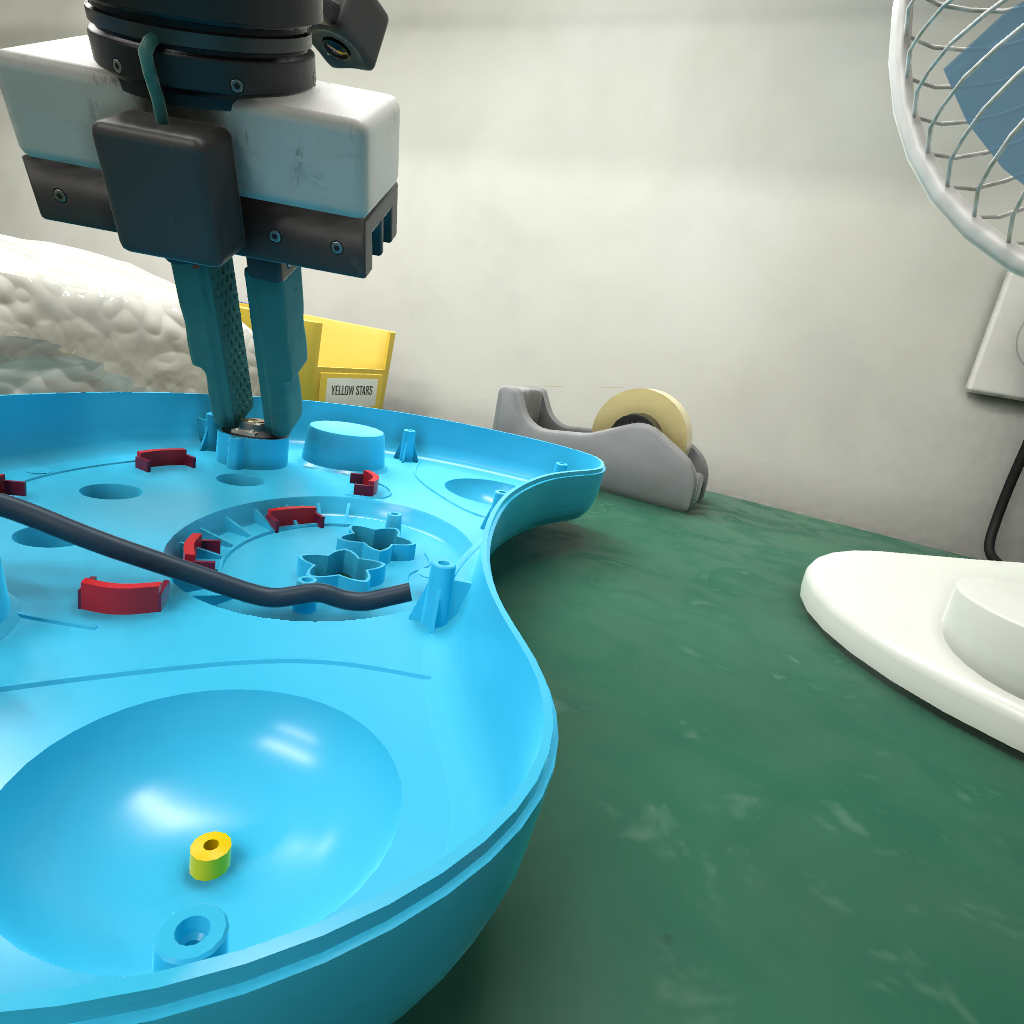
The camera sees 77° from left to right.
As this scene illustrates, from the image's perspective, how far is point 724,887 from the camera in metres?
0.12

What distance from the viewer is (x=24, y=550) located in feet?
0.55

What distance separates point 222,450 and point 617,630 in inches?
7.25

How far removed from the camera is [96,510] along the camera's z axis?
0.660ft

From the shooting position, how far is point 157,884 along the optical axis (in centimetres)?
9.7

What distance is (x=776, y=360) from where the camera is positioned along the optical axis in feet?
1.63

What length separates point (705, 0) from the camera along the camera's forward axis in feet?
1.56

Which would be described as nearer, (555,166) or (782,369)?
(782,369)

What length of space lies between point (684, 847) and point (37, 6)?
44.69 inches

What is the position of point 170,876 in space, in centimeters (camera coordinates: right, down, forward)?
(-5.3, 5.7, 9.9)

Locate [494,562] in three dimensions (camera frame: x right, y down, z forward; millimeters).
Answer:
(-7, 21, 265)

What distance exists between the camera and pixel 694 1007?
9.6 centimetres

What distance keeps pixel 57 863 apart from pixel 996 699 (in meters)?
0.23

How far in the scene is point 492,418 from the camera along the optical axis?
612 millimetres

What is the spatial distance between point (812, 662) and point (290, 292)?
0.774 ft

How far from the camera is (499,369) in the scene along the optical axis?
1.968 ft

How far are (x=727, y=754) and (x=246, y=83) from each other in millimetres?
227

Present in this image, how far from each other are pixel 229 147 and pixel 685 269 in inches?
15.89

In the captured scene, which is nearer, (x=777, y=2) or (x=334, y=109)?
(x=334, y=109)

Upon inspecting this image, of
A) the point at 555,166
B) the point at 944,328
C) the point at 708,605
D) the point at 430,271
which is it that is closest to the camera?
the point at 708,605

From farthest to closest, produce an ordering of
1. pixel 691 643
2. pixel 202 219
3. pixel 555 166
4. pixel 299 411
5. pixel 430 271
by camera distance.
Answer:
pixel 430 271
pixel 555 166
pixel 299 411
pixel 691 643
pixel 202 219

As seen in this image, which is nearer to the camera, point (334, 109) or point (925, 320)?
point (334, 109)

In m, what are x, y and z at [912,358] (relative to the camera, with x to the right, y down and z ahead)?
(0.288, -0.111, 0.459)
